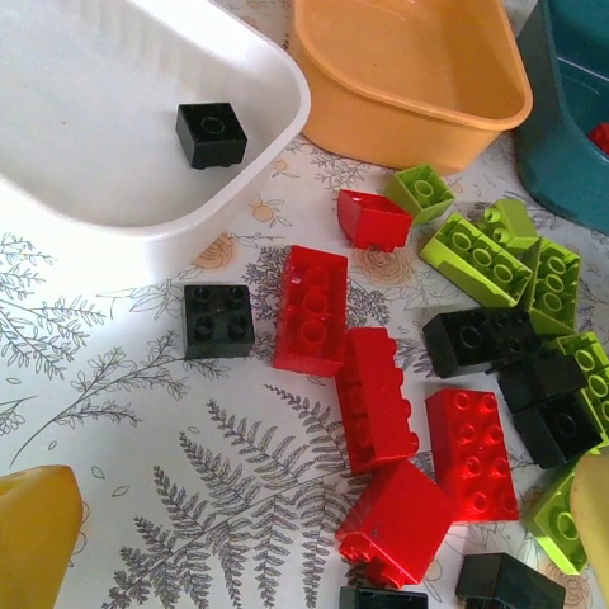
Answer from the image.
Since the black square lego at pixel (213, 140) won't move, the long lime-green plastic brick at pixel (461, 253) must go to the left in the image to meet it.
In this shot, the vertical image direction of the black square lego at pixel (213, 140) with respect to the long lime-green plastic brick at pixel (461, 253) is up.
